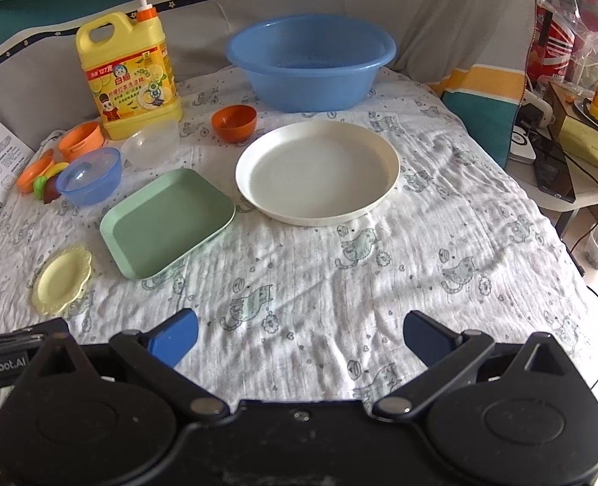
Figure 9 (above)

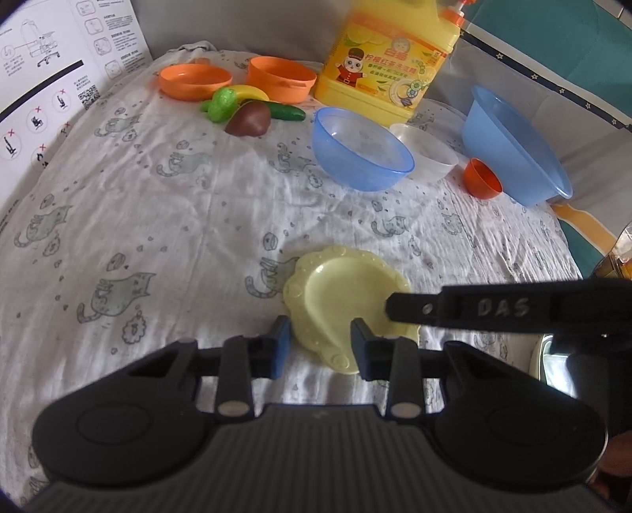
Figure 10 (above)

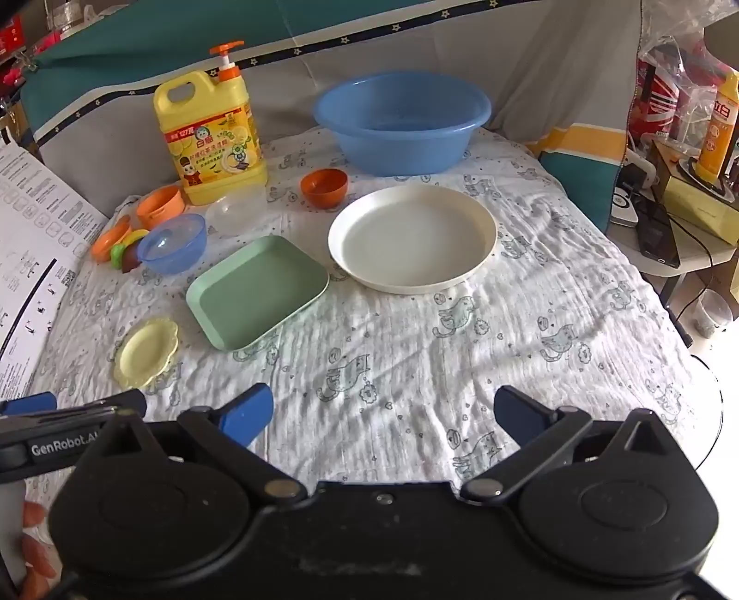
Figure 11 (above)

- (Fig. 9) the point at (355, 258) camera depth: 0.285m
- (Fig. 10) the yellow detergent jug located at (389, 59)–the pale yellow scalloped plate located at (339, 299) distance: 0.314m
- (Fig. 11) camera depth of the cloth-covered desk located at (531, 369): 0.262m
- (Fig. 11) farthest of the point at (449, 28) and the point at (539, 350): The point at (449, 28)
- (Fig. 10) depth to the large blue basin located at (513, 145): 0.338m
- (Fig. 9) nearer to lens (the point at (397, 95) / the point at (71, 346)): The point at (71, 346)
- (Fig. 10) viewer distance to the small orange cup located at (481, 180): 0.337m
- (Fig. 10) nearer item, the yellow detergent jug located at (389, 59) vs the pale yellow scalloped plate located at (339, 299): The pale yellow scalloped plate
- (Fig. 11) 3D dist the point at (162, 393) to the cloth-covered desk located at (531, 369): 0.339m
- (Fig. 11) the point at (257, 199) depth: 0.429m
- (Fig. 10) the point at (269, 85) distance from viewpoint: 0.305m
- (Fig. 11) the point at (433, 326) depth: 0.303m
